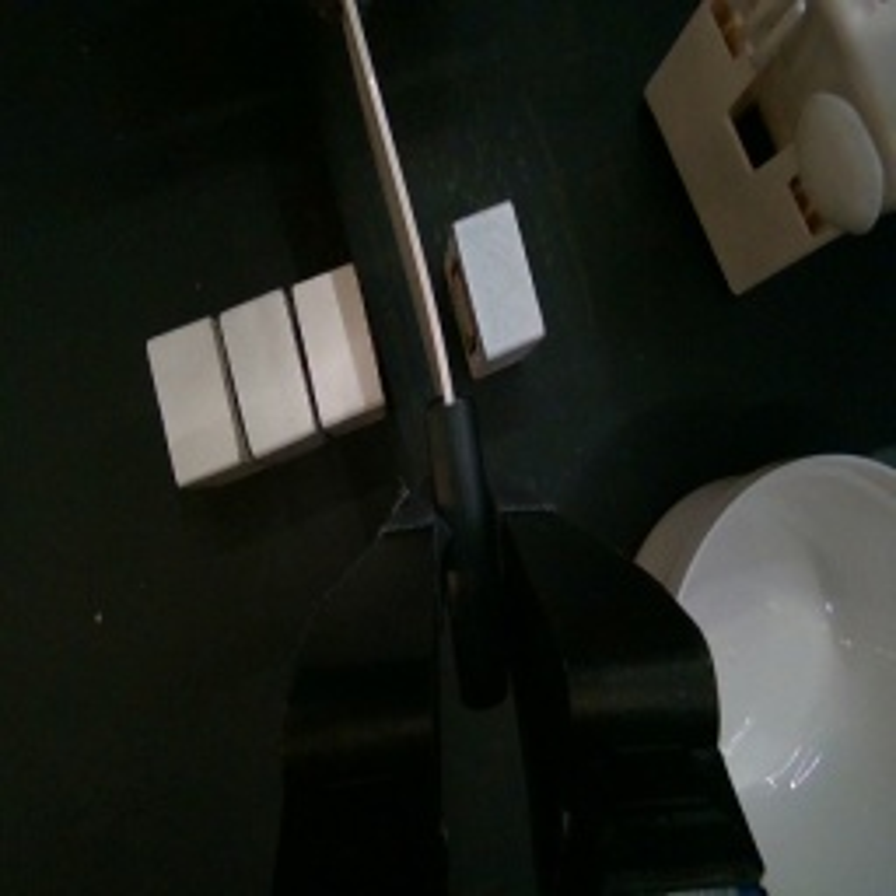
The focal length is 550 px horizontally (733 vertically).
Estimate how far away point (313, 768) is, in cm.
7.0
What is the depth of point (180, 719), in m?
0.211
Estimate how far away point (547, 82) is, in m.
0.248
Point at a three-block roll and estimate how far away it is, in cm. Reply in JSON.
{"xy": [260, 383], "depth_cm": 18.6}
